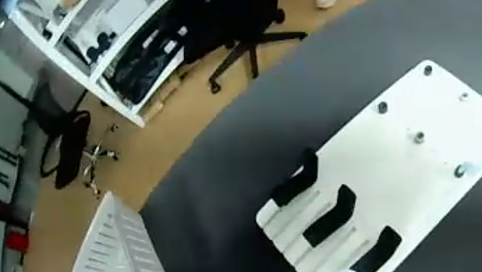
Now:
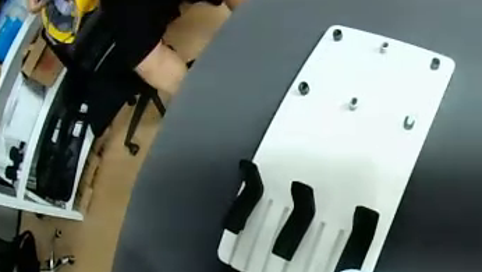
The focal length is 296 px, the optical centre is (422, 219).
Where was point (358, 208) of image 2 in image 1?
[387, 228]
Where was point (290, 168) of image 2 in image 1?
[344, 172]
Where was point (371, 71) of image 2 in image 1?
[445, 114]
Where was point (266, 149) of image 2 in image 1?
[330, 149]
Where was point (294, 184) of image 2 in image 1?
[343, 187]
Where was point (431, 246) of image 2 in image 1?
out of view
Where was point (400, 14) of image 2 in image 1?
out of view
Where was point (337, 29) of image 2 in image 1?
[429, 66]
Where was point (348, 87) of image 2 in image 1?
[420, 121]
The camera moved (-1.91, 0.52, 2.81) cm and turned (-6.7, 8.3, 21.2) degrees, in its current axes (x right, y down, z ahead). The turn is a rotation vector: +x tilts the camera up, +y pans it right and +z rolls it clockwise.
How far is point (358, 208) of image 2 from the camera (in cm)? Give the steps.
Match in image 1: (387, 228)
Lens distortion: small
Without the rotation = (387, 228) rotated by (6.7, -8.3, -21.2) degrees = (343, 214)
Disparity in x = 343 - 358 = -15 px
Pixels from centre = 343 - 422 = -79 px
Depth = (focal length · move right - pixels from centre · move ahead) / disparity = (296 · (-1.91) - (-79) · 2.81) / (-15) = (-565.36 - (-221.99)) / (-15) = -343.37 / (-15) = 22.9 cm
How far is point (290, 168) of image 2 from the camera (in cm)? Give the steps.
Match in image 1: (344, 172)
Lens distortion: too large to triangulate
Depth by eye ≈ 26.9 cm
